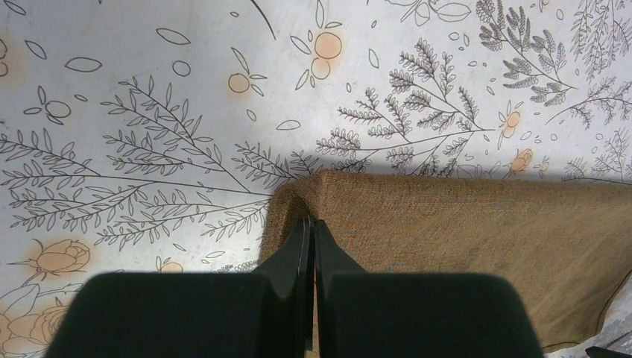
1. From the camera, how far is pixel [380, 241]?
20.0 centimeters
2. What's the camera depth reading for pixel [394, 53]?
15.3 centimeters
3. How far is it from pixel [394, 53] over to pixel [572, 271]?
33.1 centimeters
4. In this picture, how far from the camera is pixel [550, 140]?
22.8 centimeters
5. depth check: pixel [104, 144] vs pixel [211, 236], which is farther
pixel [211, 236]
